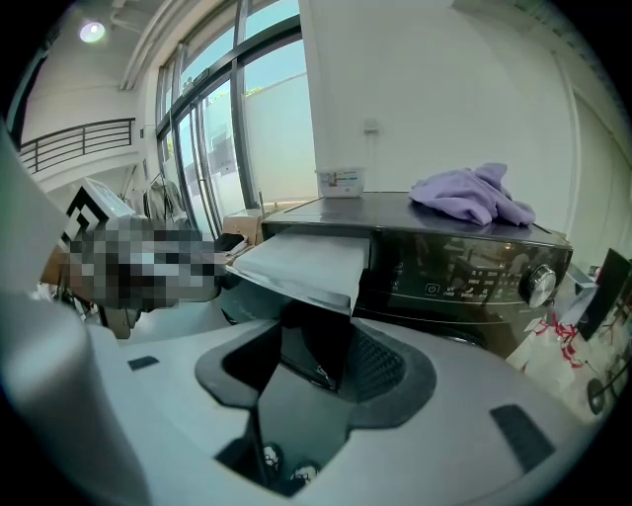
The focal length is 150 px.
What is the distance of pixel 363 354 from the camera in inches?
2.93

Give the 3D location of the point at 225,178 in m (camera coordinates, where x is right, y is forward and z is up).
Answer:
(-1.126, 1.607, 0.872)

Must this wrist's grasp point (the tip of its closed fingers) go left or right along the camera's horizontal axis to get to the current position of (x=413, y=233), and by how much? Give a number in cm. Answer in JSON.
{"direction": "right", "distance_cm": 12.0}

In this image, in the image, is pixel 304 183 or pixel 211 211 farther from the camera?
pixel 211 211

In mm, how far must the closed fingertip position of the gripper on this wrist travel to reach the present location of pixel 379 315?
157

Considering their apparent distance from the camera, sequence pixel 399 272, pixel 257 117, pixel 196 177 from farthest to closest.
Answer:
pixel 196 177 → pixel 257 117 → pixel 399 272

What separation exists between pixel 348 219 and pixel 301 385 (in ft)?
1.314

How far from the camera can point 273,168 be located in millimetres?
1338

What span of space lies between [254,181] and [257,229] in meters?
0.721

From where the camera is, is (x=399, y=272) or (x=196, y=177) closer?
(x=399, y=272)

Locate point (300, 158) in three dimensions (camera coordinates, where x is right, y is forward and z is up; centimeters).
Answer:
(-12.8, 119.9, 78.9)

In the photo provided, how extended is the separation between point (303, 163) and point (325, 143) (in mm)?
413

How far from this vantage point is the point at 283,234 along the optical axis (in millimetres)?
239

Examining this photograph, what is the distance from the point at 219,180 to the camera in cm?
165.7

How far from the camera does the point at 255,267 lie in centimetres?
15.7

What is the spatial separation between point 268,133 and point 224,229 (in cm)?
101.8

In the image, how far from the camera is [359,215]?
20.1cm

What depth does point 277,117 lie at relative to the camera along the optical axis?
110.1 centimetres

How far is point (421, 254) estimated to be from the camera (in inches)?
6.10

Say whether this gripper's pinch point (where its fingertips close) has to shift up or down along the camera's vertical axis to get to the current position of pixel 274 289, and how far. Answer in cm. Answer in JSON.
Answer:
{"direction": "up", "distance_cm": 2.2}

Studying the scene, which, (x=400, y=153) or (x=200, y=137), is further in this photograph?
(x=200, y=137)

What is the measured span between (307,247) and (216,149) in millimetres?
2186

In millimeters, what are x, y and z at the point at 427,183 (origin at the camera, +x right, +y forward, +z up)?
(241, 261, 139)

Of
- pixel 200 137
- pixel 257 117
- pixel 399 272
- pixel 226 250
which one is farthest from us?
pixel 200 137

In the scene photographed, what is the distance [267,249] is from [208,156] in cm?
230.3

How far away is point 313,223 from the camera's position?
184mm

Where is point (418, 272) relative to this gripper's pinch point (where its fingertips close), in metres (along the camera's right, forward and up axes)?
(0.136, 0.056, 0.022)
